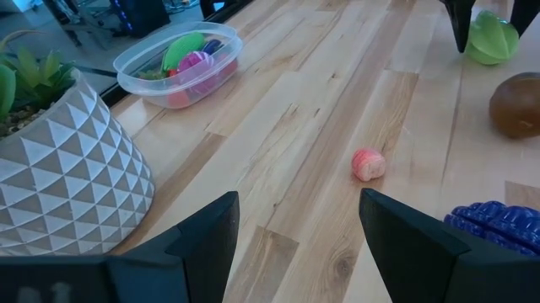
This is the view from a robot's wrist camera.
If the photo were rotated 180 degrees, which side of the small pink toy fruit @ <368, 163> would the brown fruit @ <515, 102> be on, left or right?
A) right B) left
B)
With left and right reversed by mistake, which of the small pink toy fruit @ <368, 163> or the brown fruit @ <515, 102> would be picked as 'the one on the right'?
A) the brown fruit B) the small pink toy fruit
B)
